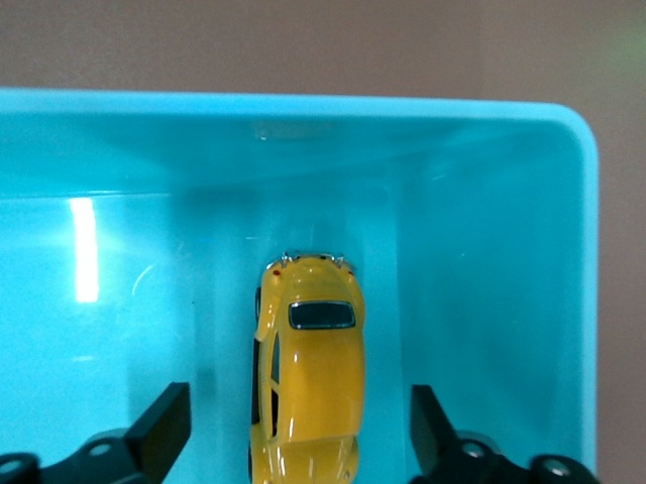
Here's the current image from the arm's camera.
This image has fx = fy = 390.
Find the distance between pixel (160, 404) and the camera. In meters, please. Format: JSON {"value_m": 0.131}
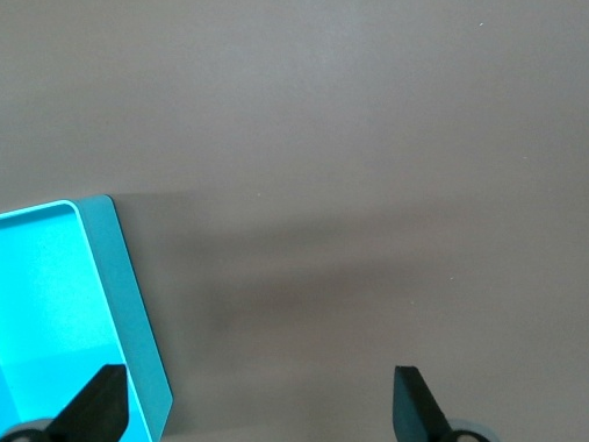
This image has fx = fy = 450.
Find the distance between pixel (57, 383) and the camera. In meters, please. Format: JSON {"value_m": 0.618}
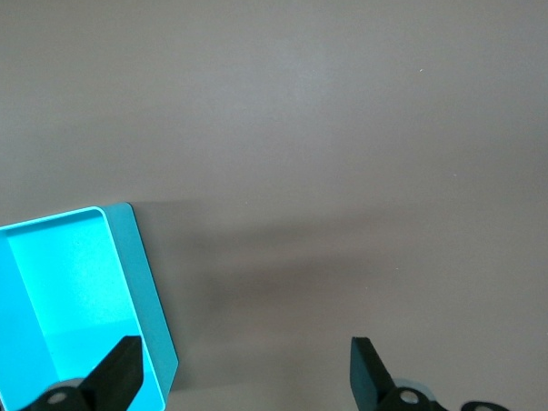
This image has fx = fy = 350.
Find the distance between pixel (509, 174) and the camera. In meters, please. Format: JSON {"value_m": 0.540}
